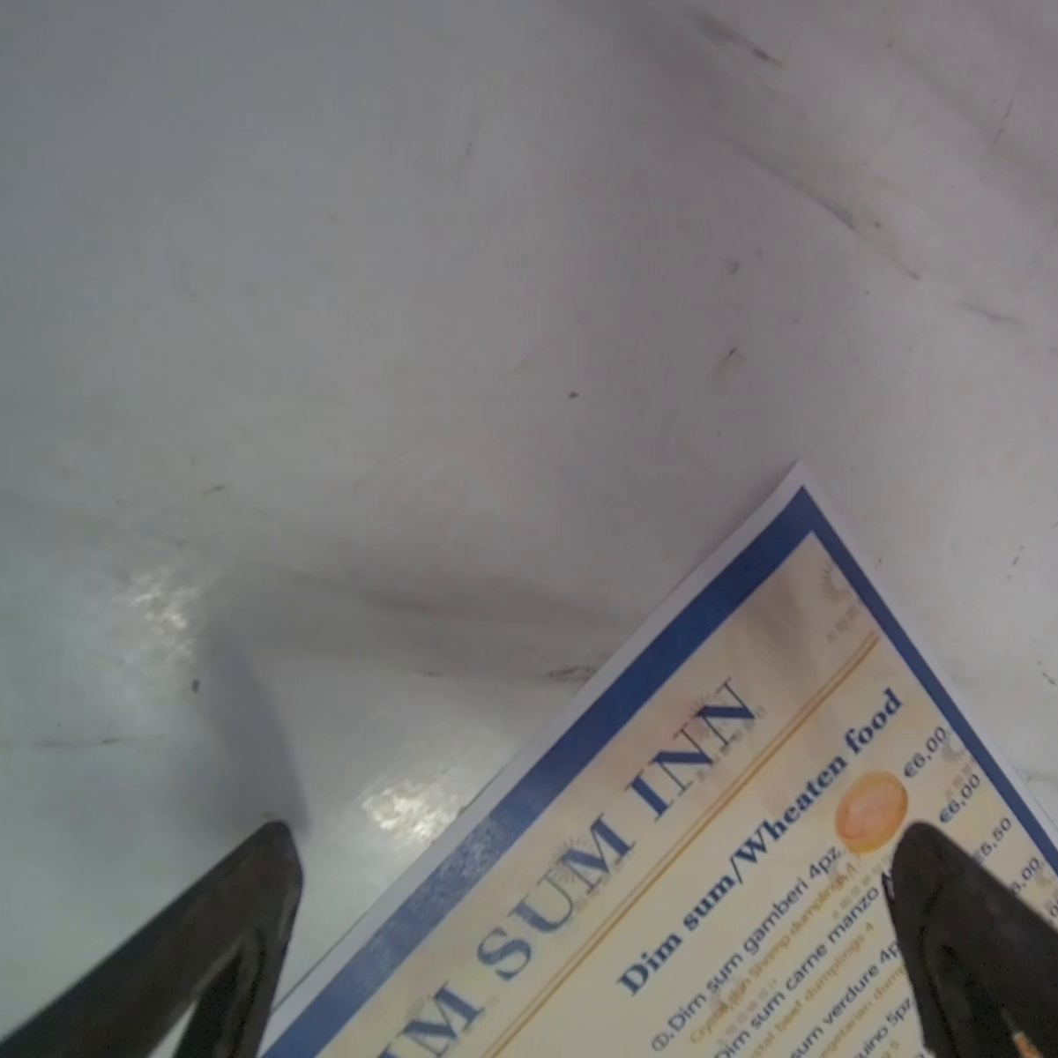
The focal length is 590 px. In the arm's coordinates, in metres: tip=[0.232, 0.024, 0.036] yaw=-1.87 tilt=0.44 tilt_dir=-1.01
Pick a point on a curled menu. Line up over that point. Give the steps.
Curled menu: pixel (646, 901)
Going straight down, the gripper lands at: (577, 786)
Offset right in the picture ≈ 0.015 m
Offset up in the picture ≈ -0.028 m
Picture right, in the arm's axes = (cos(yaw), sin(yaw)) = (cos(-1.87), sin(-1.87)) = (-0.295, -0.956)
Picture up, in the arm's axes = (-sin(yaw), cos(yaw)) = (0.956, -0.295)
Move = offset right × picture right + offset up × picture up = 0.015 × (-0.295, -0.956) + (-0.028) × (0.956, -0.295) = (-0.031, -0.006) m
Target = tip + move = (0.232, 0.024) + (-0.031, -0.006) = (0.201, 0.018) m
Distance to move = √((-0.031)² + (-0.006)²) = 0.032 m
Lined up to begin with (within 0.02 m)? 0.032 ≥ 0.02, so no
